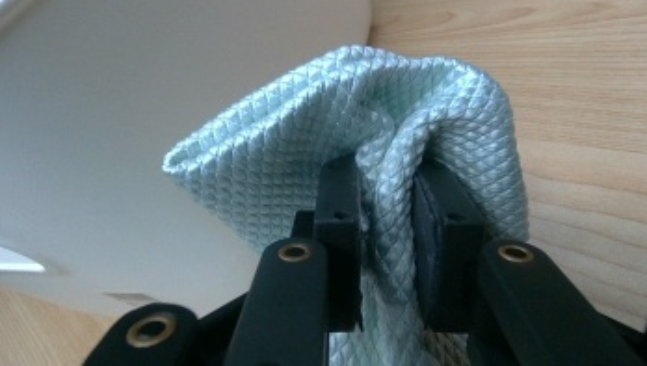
Q1. Which is nearer in depth, the spot at (521, 43) or the cloth located at (432, 136)?
A1. the cloth located at (432, 136)

Q2. Which is nearer in depth, the spot at (515, 268) or the spot at (588, 274)?
A2. the spot at (515, 268)

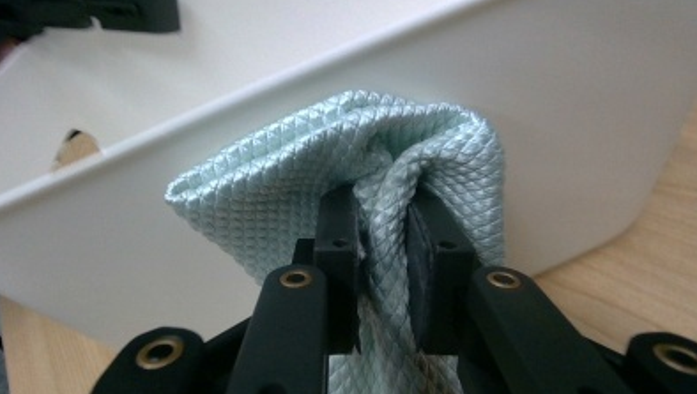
Q3. Which is nearer in depth, the spot at (554, 246) or the cloth located at (317, 168)?
A3. the cloth located at (317, 168)

Q4. Which is nearer in depth, the spot at (625, 20) or the spot at (395, 366)?
A4. the spot at (395, 366)

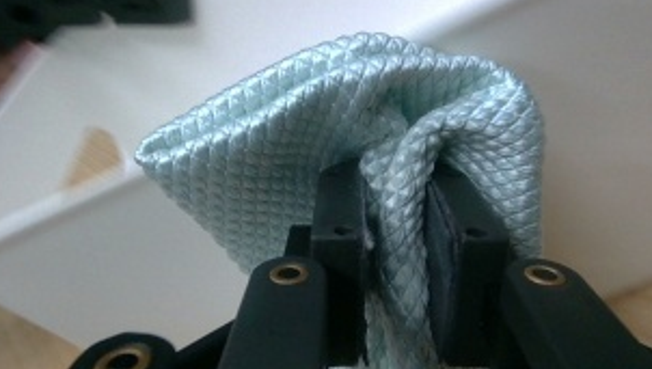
Q5. Which is nearer in depth, the spot at (463, 186) or the bin located at (642, 106)?
A5. the spot at (463, 186)

Q6. Which is nearer in depth, the spot at (596, 61) or the spot at (426, 311)?
A6. the spot at (426, 311)

